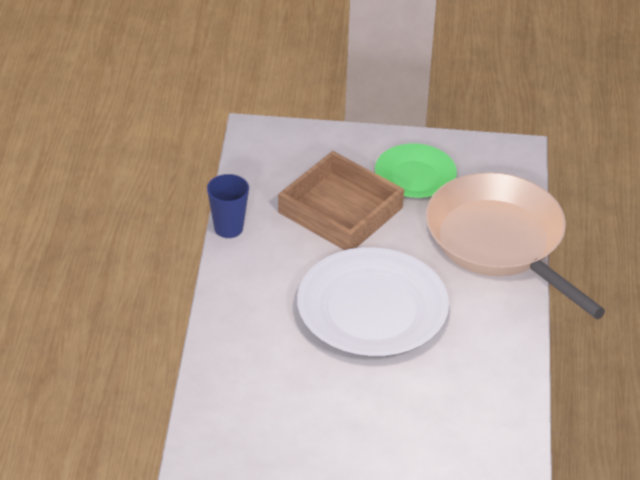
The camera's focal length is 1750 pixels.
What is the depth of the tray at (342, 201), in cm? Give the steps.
Actual size ≈ 17.1 cm
Opposite edges: (299, 177), (383, 224)
Size in pixels = √((383 − 299)² + (224 − 177)²) = 96 px
Depth = focal length × actual size / size in pixels = 1750 × 17.1 / 96 = 311.7 cm
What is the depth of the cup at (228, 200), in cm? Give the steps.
Actual size ≈ 11.0 cm
Opposite edges: (228, 174), (228, 238)
Size in pixels = 238 − 174 = 64 px
Depth = focal length × actual size / size in pixels = 1750 × 11.0 / 64 = 300.8 cm
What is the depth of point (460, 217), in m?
3.075
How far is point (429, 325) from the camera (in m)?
2.867
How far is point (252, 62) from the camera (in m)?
4.749
